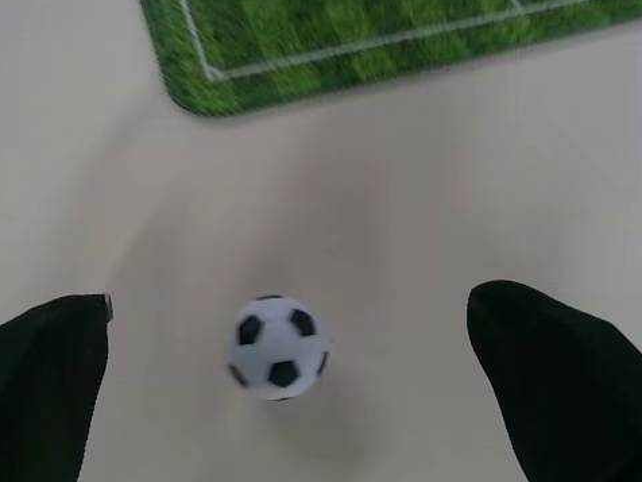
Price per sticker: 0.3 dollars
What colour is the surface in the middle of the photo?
It is a pale greyish white.

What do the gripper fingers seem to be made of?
They look like a soft, matte material such as rubber or plastic.

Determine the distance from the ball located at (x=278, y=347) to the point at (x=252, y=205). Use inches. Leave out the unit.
2.0

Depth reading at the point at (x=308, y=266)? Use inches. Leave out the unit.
5.6

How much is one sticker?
0.3 dollars

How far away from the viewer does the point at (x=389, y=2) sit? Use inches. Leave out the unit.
7.6

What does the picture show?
A small black and white soccer ball sits on a pale surface between two dark gripper fingers, with part of a green mat printed like a sports field at the top.

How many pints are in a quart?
2 pints

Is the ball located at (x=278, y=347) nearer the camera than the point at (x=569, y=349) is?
no

